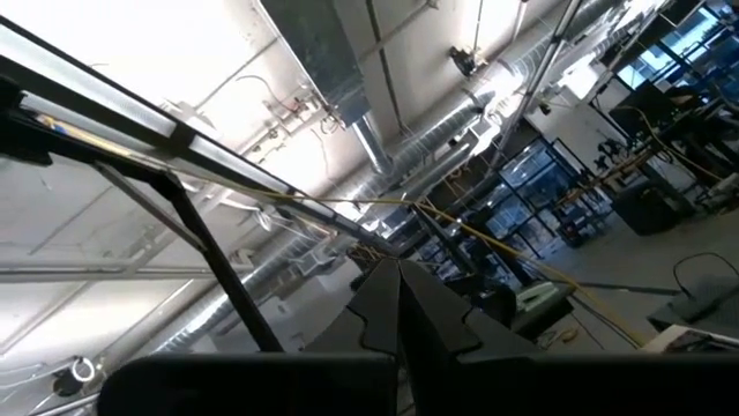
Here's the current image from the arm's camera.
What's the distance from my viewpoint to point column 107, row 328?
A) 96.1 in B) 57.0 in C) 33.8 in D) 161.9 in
D

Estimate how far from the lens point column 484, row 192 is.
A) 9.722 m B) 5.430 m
B

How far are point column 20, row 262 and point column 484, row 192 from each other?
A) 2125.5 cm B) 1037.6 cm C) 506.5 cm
C

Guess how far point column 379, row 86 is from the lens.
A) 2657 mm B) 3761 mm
B

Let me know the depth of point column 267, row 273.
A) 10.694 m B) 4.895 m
B

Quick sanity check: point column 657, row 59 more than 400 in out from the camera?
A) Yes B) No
B

